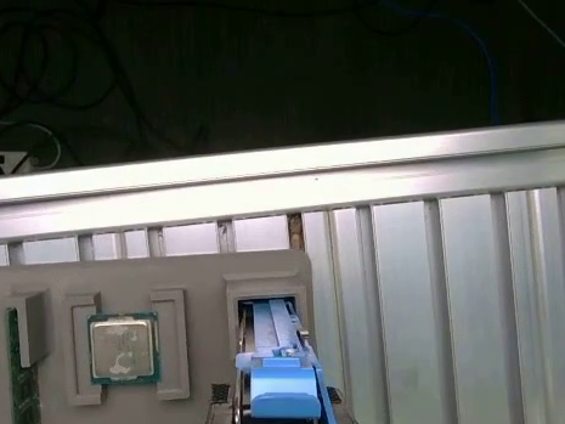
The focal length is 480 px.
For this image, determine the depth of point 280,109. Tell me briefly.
About 108.8 centimetres from the camera.
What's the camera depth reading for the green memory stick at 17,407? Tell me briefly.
It's 23.3 centimetres away.
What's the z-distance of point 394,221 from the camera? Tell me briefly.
It's 28.0 centimetres away.
